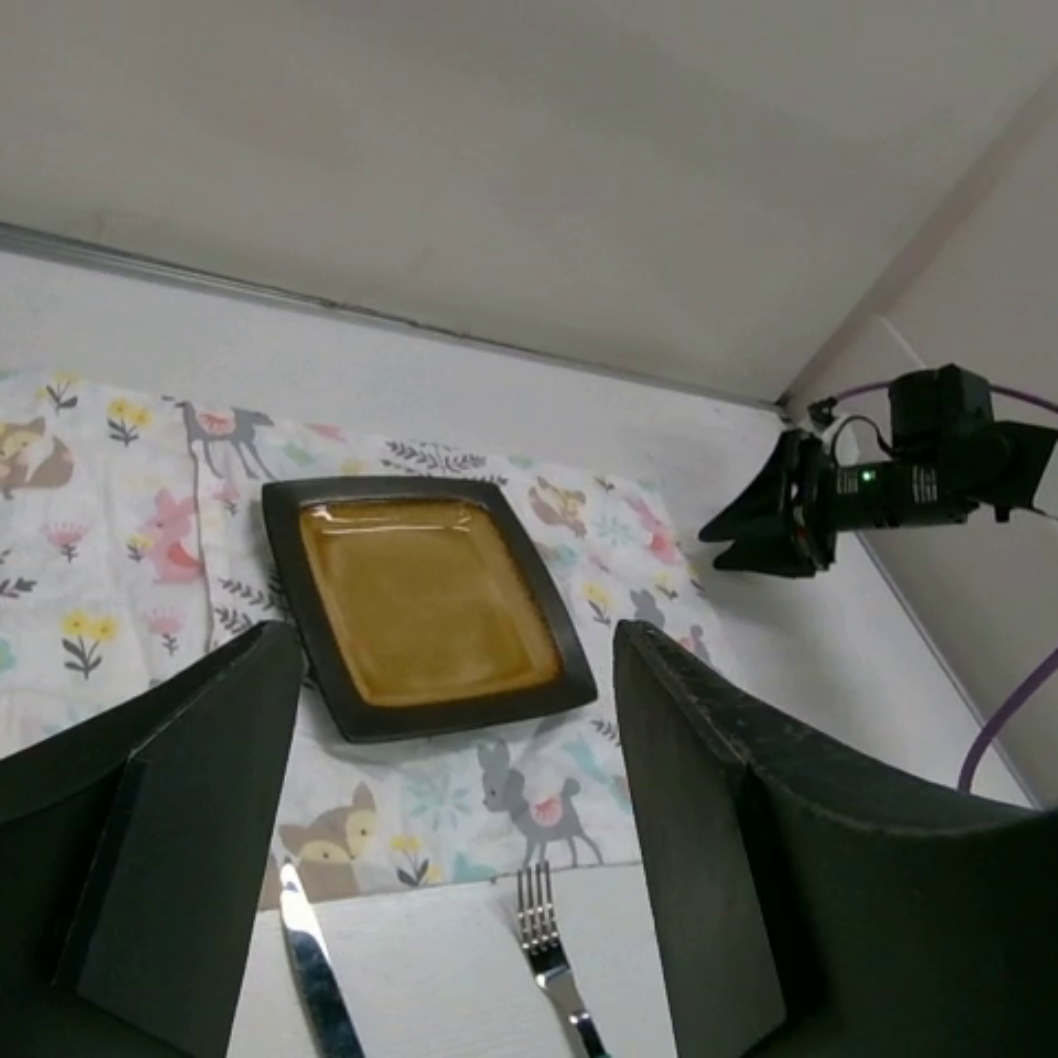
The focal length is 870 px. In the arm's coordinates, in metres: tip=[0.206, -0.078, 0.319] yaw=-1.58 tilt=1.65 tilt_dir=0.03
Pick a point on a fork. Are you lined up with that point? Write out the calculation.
Fork: at (538, 935)
Spot straight below the gripper: below the picture
Offset right in the picture: about 0.192 m
Offset up in the picture: about 0.082 m
Picture right, in the arm's axes = (cos(yaw), sin(yaw)) = (cos(-1.58), sin(-1.58)) = (-0.009, -1.000)
Picture up, in the arm's axes = (-sin(yaw), cos(yaw)) = (1.000, -0.009)
Move = offset right * picture right + offset up * picture up = 0.192 * (-0.009, -1.000) + 0.082 * (1.000, -0.009) = (0.080, -0.193) m
Target = tip + move = (0.206, -0.078) + (0.080, -0.193) = (0.286, -0.271) m
Distance to move = sqrt(0.080^2 + (-0.193)^2) = 0.209 m
Lined up (within 0.02 m)? 0.209 >= 0.02, so no
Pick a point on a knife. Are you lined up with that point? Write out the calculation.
Knife: at (294, 926)
Spot straight below the gripper: below the picture
Offset right in the picture: about 0.055 m
Offset up in the picture: about 0.064 m
Picture right, in the arm's axes = (cos(yaw), sin(yaw)) = (cos(-1.58), sin(-1.58)) = (-0.009, -1.000)
Picture up, in the arm's axes = (-sin(yaw), cos(yaw)) = (1.000, -0.009)
Move = offset right * picture right + offset up * picture up = 0.055 * (-0.009, -1.000) + 0.064 * (1.000, -0.009) = (0.064, -0.056) m
Target = tip + move = (0.206, -0.078) + (0.064, -0.056) = (0.270, -0.134) m
Distance to move = sqrt(0.064^2 + (-0.056)^2) = 0.085 m
Lined up (within 0.02 m)? 0.085 >= 0.02, so no
